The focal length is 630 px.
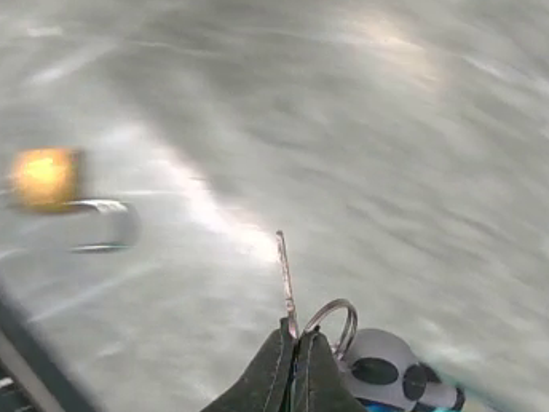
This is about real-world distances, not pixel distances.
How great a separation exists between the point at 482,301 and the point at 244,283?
124 millimetres

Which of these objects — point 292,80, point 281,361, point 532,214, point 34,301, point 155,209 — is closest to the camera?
point 281,361

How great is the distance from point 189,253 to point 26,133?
129 mm

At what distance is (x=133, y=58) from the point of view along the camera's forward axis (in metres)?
0.366

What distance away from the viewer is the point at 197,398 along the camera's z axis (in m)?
0.343

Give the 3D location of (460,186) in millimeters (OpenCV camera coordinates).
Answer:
(90, -10, 300)

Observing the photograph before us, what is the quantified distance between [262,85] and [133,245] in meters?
0.115

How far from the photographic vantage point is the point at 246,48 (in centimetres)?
34.2

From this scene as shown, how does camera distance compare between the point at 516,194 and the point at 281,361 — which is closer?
the point at 281,361

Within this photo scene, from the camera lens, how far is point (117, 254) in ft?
1.196

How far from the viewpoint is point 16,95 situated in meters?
0.393

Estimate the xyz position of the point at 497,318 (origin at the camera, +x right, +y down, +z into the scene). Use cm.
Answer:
(10.7, 5.4, 29.0)

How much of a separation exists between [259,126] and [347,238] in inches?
2.97

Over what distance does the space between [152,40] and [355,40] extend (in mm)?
115

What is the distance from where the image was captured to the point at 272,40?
338mm

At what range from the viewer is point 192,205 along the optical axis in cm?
34.9

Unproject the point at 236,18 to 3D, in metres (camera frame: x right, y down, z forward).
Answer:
(-0.019, -0.098, 0.345)

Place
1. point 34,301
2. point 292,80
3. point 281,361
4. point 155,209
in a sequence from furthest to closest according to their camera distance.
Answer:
1. point 34,301
2. point 155,209
3. point 292,80
4. point 281,361

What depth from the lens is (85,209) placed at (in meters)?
0.373

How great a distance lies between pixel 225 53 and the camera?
1.137 feet

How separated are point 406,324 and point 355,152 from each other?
0.090m

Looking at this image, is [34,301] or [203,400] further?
[34,301]

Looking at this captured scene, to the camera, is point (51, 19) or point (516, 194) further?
point (51, 19)
